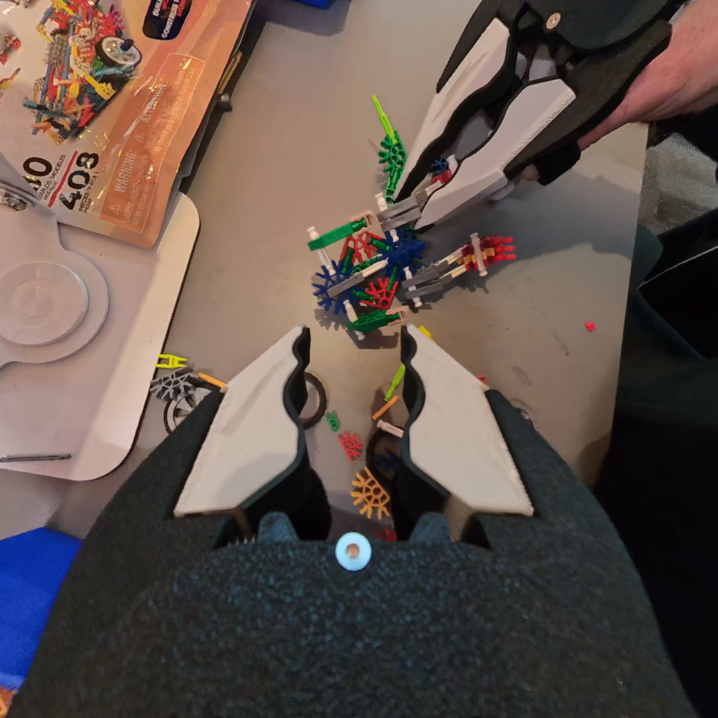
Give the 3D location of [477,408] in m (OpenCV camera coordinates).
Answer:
(0.034, 0.014, 0.086)

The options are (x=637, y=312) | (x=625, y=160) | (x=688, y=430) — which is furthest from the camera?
(x=637, y=312)

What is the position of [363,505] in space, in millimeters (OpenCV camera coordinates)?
(3, 109, 224)

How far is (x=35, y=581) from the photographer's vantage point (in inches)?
6.06

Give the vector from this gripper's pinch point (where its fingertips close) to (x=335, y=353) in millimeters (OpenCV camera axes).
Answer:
(-19, 11, 88)

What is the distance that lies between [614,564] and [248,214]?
0.935ft

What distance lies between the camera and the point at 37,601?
0.143 m

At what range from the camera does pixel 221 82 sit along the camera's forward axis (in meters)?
0.256

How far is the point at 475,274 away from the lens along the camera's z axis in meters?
0.262

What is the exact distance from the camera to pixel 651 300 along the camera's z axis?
0.757 meters

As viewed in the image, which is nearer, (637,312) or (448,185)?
(448,185)

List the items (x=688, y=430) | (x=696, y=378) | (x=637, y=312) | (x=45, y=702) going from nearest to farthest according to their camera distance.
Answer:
(x=45, y=702) → (x=688, y=430) → (x=696, y=378) → (x=637, y=312)

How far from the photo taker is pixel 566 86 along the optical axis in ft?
0.485

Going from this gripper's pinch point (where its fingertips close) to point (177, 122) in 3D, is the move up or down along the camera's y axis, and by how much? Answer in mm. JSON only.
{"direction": "up", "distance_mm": 168}

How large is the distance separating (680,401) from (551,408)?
0.088 metres

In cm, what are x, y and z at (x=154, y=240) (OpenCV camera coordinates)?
(-15.6, -9.0, 22.9)

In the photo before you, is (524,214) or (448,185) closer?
(448,185)

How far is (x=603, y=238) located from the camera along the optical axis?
0.280m

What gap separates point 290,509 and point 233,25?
36.5 cm

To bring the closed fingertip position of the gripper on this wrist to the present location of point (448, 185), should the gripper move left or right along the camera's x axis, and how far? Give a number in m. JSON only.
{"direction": "right", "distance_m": 0.056}

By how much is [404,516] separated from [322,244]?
0.202 meters

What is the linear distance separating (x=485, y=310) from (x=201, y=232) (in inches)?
9.58

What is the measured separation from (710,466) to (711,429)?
28 mm

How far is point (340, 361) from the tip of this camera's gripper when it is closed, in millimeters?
91

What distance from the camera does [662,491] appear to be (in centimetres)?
20.7

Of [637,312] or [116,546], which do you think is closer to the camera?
[116,546]

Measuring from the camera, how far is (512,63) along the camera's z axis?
16.8cm
